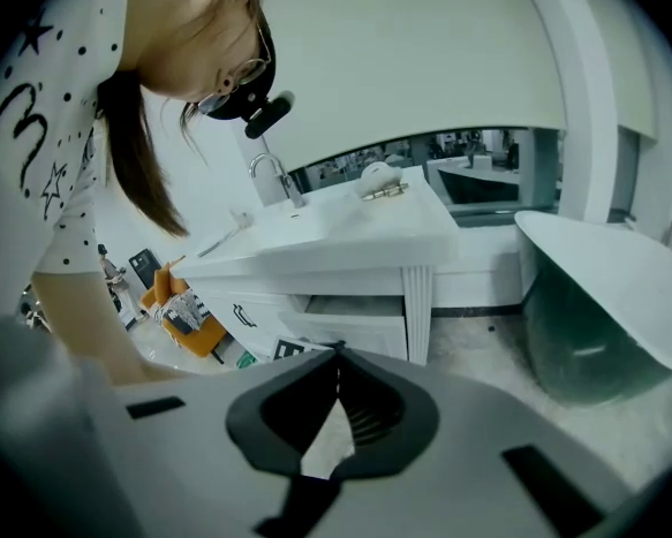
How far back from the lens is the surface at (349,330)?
41.2 centimetres
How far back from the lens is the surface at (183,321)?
86.5 centimetres
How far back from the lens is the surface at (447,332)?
85.3 centimetres
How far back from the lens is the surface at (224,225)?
104.6 centimetres
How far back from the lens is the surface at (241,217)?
81.9 centimetres
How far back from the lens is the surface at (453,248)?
20.2 centimetres
